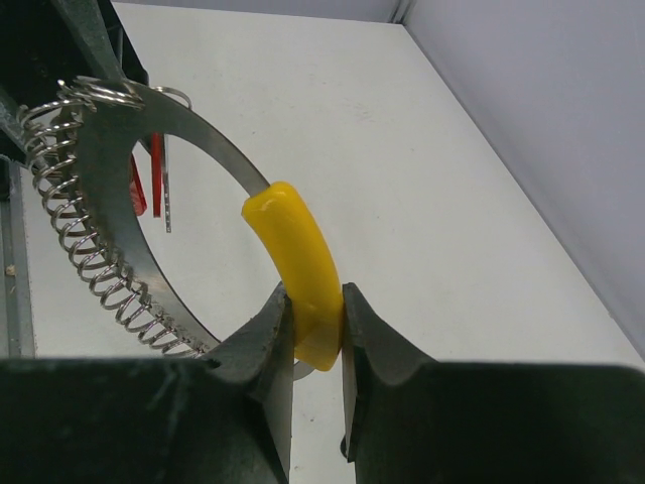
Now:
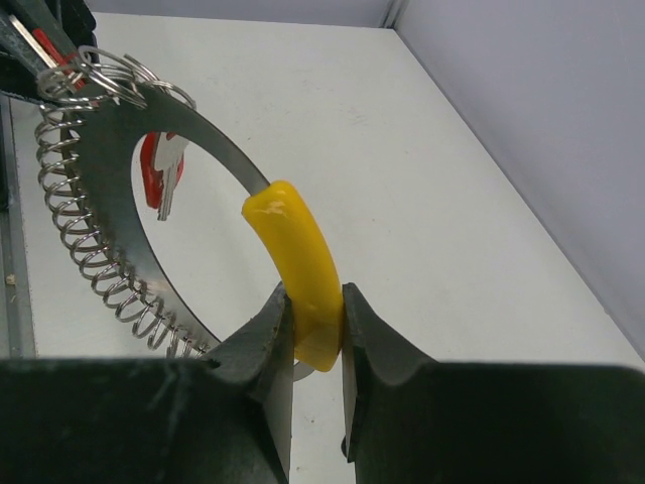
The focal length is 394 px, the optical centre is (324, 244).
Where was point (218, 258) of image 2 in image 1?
[220, 253]
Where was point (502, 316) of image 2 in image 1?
[505, 317]
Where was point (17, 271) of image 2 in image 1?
[17, 262]
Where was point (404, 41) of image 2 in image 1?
[413, 37]
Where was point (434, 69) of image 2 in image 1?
[442, 65]
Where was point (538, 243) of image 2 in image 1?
[543, 245]
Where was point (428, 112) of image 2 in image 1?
[435, 109]
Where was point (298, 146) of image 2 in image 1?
[303, 141]
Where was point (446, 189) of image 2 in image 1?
[452, 188]
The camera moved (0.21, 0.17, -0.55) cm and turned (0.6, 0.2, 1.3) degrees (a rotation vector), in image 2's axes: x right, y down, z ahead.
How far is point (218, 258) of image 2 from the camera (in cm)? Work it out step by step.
In image 1: (220, 253)
Lens distortion: small
Corrected for the turn = (220, 253) rotated by (-0.6, -0.2, -1.3) degrees = (219, 260)
Parallax in y = 260 - 258 = 2 px, too small to triangulate
Depth by eye ≈ 44.1 cm
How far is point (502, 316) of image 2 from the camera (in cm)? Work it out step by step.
In image 1: (505, 317)
Lens distortion: small
Corrected for the turn = (505, 317) rotated by (-0.6, -0.2, -1.3) degrees = (505, 317)
Parallax in x = 505 - 502 = 3 px, too small to triangulate
Depth by eye ≈ 51.9 cm
